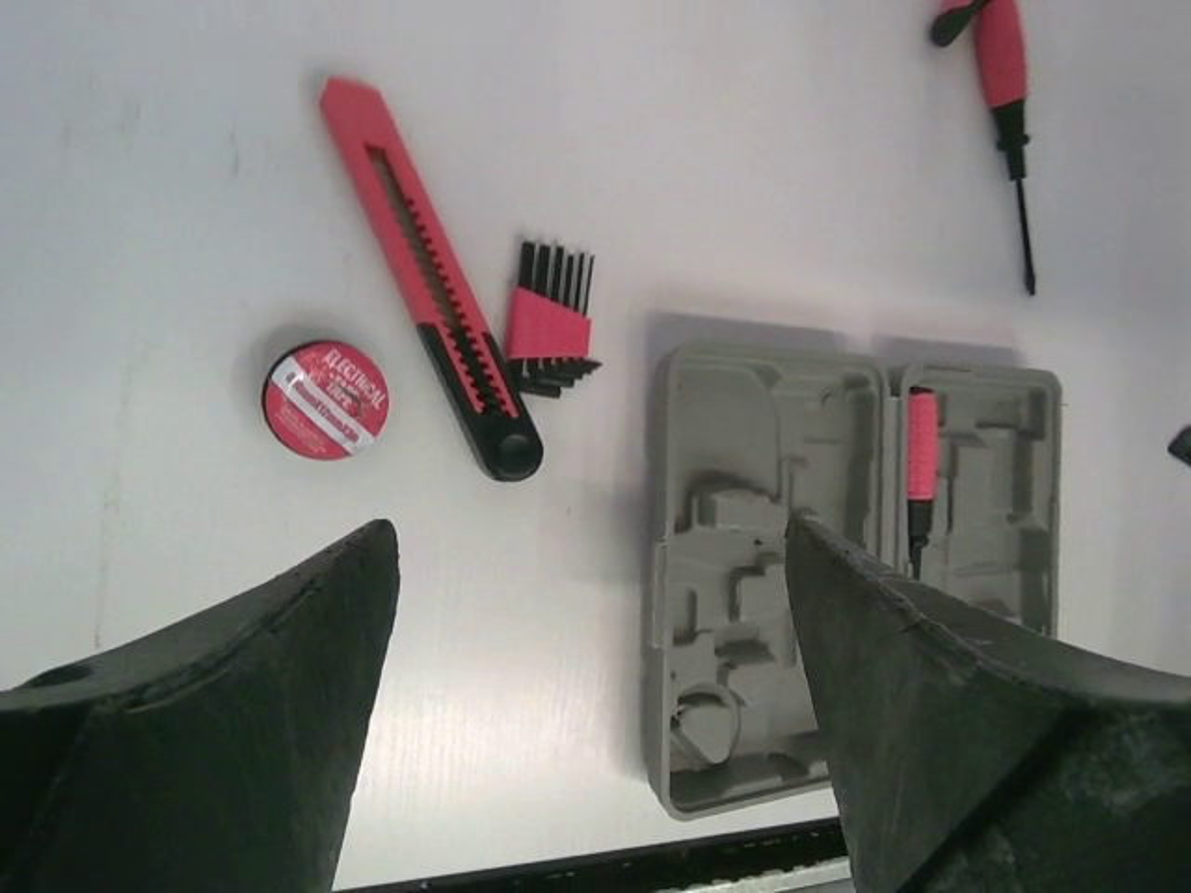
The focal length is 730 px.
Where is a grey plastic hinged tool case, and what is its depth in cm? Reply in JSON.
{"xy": [767, 432], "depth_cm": 34.0}
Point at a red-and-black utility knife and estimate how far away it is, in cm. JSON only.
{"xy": [460, 345], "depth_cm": 27.3}
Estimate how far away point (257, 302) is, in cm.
25.6
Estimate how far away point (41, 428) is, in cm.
23.0
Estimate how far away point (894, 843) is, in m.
0.096
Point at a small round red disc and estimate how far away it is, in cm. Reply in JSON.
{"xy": [324, 389], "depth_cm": 25.5}
